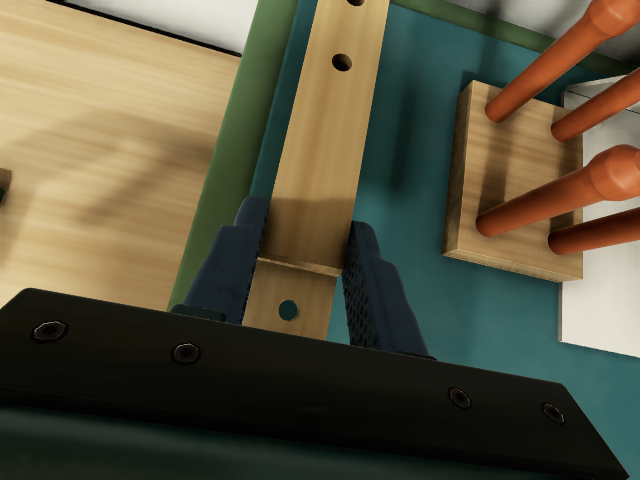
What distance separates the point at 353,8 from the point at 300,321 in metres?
0.157

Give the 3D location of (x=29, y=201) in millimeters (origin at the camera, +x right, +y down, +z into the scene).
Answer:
(-260, -34, 303)

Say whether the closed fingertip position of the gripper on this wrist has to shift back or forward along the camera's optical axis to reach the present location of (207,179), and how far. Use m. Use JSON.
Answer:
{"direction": "forward", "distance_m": 0.062}

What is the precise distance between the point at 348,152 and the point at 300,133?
0.077ft

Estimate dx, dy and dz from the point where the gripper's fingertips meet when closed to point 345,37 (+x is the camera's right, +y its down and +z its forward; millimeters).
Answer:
(19, -95, 16)

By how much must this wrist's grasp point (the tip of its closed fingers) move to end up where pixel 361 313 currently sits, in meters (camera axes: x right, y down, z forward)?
(0.020, 0.029, -0.043)

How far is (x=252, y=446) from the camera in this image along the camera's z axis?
0.154ft

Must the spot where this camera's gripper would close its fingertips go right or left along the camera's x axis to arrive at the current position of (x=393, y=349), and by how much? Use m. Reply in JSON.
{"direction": "right", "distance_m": 0.026}

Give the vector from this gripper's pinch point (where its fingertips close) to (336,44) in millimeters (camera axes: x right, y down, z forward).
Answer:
(14, -91, 14)

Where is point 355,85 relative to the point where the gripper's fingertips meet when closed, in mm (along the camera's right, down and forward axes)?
(23, -69, 11)

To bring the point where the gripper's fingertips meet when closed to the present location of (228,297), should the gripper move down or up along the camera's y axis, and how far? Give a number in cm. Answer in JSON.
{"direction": "down", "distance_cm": 2.0}

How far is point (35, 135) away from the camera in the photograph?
31.6cm

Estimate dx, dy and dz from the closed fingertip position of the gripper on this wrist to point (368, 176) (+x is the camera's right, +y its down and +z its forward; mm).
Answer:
(38, -36, 69)

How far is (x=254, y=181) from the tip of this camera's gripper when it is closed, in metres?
0.071

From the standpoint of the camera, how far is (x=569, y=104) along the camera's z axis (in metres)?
0.261

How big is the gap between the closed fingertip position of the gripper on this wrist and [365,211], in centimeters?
7.3

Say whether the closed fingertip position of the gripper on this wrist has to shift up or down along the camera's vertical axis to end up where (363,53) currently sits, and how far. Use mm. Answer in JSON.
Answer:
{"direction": "up", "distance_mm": 87}

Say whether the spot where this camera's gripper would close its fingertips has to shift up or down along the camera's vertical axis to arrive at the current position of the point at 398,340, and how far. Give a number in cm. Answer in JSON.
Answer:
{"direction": "down", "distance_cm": 3.2}

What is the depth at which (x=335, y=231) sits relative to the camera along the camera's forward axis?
146 mm
